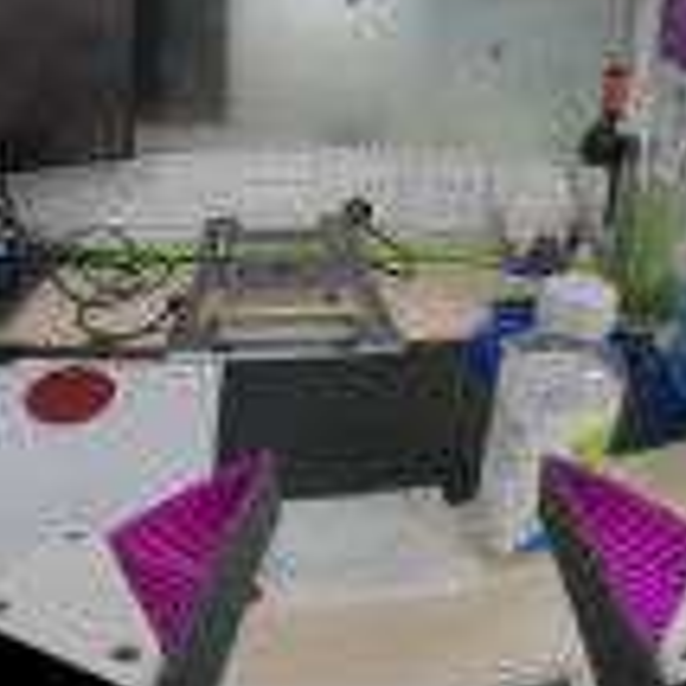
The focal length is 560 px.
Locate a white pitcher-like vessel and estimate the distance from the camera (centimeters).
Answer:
(560,413), 25.1 centimeters

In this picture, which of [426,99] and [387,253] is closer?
[426,99]

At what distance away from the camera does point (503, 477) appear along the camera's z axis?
29.0 cm

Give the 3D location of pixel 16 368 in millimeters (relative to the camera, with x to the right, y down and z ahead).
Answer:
(-316, 39, 475)

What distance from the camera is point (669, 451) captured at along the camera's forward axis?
1.275 feet

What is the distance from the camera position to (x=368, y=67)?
0.63 meters

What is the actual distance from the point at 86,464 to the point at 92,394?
0.301 feet

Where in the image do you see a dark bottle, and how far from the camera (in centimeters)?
[605, 163], 63.1 centimeters

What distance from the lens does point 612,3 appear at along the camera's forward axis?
0.59m

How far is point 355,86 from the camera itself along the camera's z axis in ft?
2.12

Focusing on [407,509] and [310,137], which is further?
[310,137]

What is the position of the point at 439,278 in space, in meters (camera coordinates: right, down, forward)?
(0.120, -0.079, 0.695)

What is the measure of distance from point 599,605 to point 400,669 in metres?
0.21

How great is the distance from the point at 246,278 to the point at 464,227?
0.31 m

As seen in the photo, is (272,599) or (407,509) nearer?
(272,599)

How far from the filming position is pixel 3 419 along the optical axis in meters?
0.41

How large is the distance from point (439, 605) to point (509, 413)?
0.401 ft

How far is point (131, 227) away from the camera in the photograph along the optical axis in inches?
27.55

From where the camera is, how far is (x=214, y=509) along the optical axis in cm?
12.5

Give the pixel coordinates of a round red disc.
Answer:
(73, 387)
